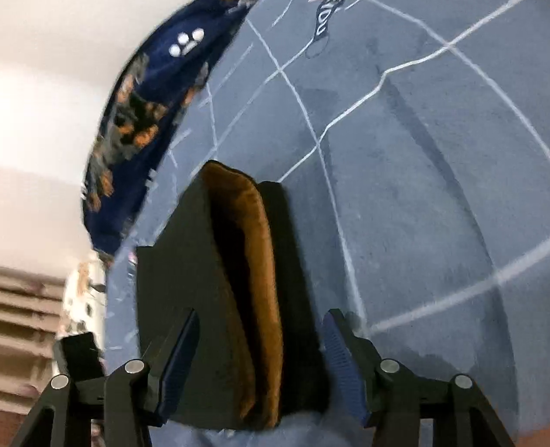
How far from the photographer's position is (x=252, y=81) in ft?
0.926

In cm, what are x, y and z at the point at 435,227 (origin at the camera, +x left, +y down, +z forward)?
(-7.3, 0.0, 10.7)

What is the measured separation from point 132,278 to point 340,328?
0.547m

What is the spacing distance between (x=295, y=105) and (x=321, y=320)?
0.166m

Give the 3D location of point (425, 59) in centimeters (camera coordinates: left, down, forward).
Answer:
(-9.2, -10.2, 12.3)

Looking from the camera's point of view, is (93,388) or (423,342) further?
(423,342)

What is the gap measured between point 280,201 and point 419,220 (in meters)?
0.102

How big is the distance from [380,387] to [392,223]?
81 mm

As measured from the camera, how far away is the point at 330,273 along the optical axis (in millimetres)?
148

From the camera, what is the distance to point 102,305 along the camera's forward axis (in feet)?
2.593

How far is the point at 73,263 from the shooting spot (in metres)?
0.981

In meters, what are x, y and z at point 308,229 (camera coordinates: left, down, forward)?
(-0.021, 0.003, 0.169)

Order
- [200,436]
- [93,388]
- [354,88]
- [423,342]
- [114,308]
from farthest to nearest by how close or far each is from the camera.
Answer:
[114,308] → [200,436] → [354,88] → [423,342] → [93,388]

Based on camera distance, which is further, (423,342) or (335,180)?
(335,180)

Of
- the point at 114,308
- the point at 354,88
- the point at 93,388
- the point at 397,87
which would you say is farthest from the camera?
the point at 114,308

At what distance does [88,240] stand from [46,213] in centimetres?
22.5

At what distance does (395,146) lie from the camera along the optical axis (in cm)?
13.2

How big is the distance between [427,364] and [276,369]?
83 mm

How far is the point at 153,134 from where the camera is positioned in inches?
17.68

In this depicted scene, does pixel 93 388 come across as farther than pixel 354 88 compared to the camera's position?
No

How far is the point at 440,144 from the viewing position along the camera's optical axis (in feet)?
0.364

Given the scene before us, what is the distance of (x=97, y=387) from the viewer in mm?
59

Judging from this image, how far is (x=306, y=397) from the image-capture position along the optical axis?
5.35 inches
